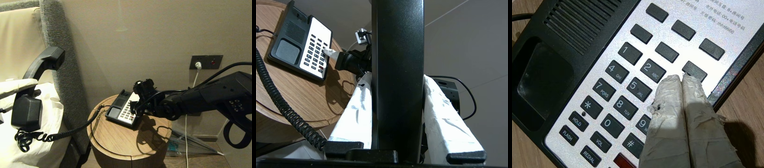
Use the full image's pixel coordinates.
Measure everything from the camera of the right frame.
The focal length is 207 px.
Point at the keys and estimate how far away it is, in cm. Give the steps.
Location: (636, 90)
Edges: (630, 82), (648, 96)
Apparent size = √((648 − 630)² + (96 − 82)²) = 23 px
Actual size ≈ 1.5 cm
Distance from the camera = focal length × actual size ÷ apparent size = 207 × 1.5 ÷ 23 = 13.5 cm
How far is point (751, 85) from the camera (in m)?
0.17
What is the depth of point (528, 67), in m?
0.17
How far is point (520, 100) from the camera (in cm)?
17.3
